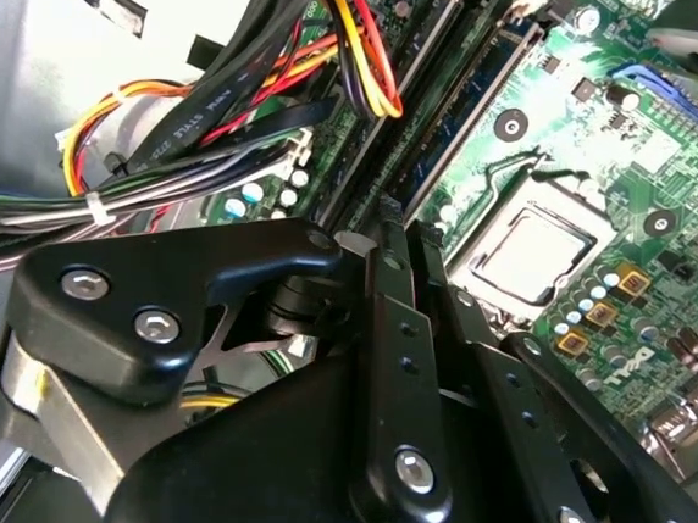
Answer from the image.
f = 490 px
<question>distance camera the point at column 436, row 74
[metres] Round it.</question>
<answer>0.16 meters.</answer>
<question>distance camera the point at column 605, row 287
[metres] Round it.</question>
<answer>0.20 meters.</answer>
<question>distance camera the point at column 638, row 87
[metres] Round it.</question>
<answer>0.16 meters.</answer>
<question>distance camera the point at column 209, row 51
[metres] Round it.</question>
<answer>0.12 meters.</answer>
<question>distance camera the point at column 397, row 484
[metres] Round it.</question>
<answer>0.06 meters.</answer>
